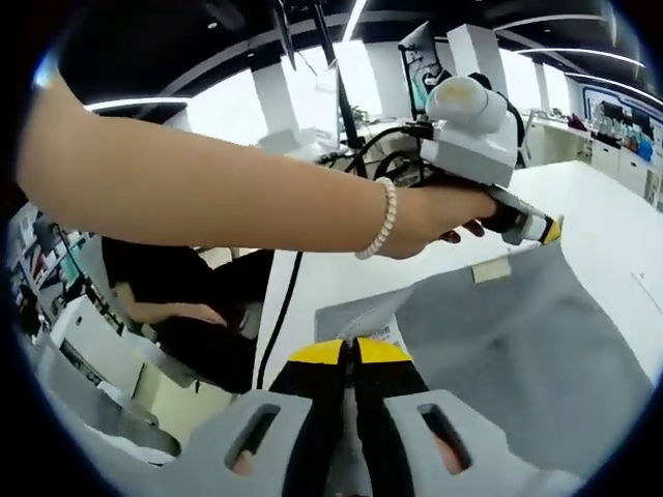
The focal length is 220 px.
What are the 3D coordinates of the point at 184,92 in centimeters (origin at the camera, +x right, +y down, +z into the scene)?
(-347.2, -328.6, 300.0)

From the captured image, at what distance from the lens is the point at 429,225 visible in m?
0.14

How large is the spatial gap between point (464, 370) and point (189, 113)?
18.926 ft

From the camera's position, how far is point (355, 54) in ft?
10.69

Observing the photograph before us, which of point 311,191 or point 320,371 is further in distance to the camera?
point 311,191

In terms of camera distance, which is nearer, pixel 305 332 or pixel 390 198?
pixel 390 198

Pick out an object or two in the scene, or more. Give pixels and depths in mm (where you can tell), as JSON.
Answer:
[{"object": "grey towel", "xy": [518, 342], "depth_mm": 148}, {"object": "small tag", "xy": [491, 270], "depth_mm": 236}, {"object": "white label", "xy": [385, 333]}]

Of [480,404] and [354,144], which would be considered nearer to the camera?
[480,404]

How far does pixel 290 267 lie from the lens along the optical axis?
0.36m

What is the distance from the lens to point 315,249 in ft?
0.46

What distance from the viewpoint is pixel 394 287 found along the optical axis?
265 millimetres

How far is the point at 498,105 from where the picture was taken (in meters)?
0.10

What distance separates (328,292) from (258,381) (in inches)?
5.83

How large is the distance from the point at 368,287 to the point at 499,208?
185mm

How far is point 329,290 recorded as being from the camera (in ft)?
0.95

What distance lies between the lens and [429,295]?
23.9 centimetres

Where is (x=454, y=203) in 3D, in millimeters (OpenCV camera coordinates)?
(79, -28, 141)

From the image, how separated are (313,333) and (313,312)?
34 millimetres
